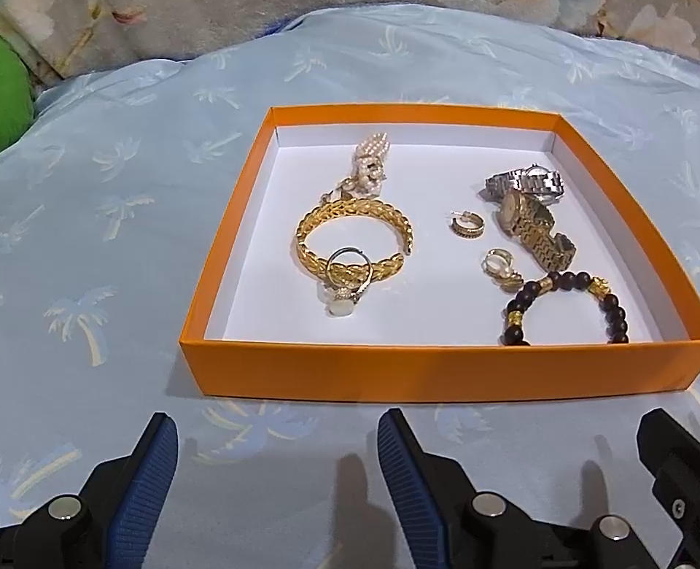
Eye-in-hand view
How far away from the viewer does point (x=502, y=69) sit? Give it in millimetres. 359
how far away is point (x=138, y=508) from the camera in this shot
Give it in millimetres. 74
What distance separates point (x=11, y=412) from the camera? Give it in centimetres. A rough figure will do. 14
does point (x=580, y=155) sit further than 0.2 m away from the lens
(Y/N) Y
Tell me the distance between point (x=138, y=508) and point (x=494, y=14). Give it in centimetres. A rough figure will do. 54
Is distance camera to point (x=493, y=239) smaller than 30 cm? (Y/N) Y
